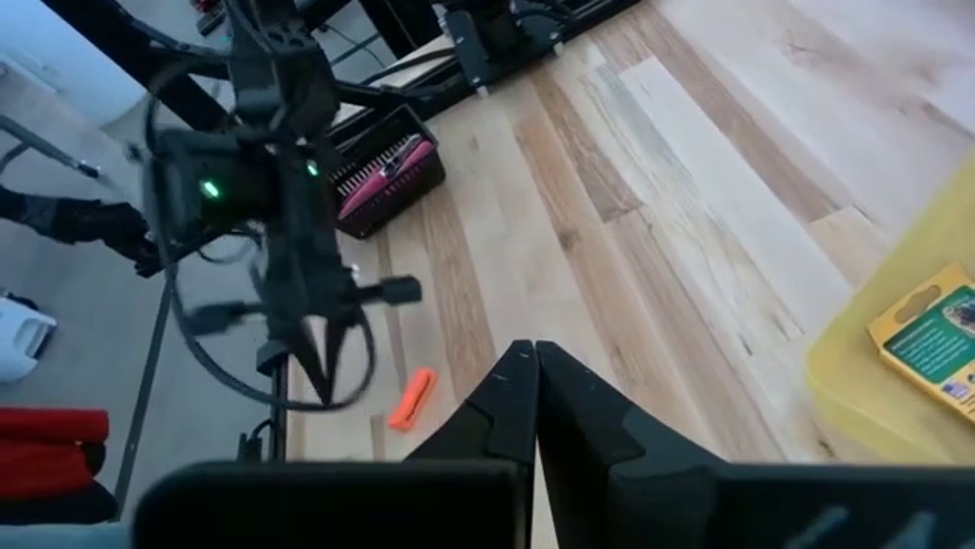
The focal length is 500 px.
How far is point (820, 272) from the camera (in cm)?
35.6
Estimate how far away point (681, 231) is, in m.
0.420
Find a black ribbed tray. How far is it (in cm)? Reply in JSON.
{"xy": [387, 173], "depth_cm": 55.4}
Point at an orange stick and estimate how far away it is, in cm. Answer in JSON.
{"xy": [412, 398], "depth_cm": 43.6}
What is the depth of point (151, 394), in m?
2.104
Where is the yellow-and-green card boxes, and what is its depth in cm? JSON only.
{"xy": [937, 336], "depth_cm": 29.8}
